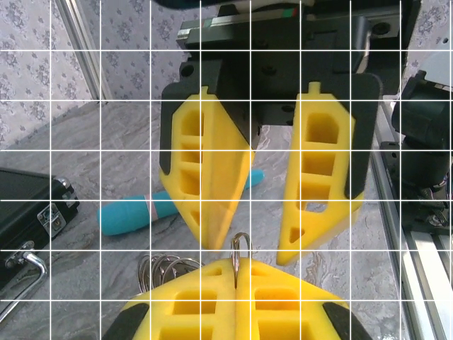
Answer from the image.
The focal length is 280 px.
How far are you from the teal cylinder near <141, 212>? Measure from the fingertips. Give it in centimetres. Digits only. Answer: 28.4
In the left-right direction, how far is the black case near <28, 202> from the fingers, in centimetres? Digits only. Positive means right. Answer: -25.0
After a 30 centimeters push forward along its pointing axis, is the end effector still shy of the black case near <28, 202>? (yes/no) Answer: no
